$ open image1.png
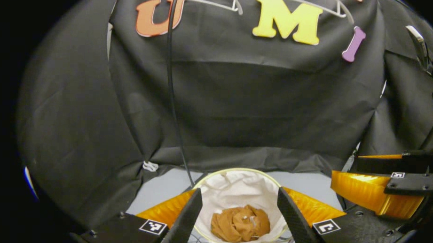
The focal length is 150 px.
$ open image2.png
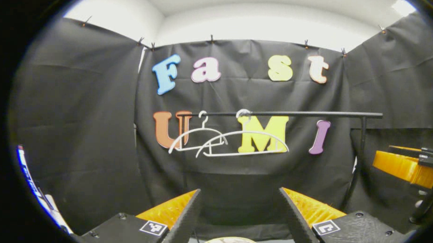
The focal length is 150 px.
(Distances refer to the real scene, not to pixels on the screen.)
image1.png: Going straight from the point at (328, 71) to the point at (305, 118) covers 31.4 cm.
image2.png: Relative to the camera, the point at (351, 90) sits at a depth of 69.7 cm.
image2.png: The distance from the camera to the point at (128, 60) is 90.2 cm.
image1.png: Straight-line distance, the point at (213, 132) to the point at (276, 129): 34.3 cm.
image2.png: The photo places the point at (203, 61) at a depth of 98.0 cm.
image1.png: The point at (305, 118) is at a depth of 68.6 cm.
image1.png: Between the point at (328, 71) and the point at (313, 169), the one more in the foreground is the point at (328, 71).
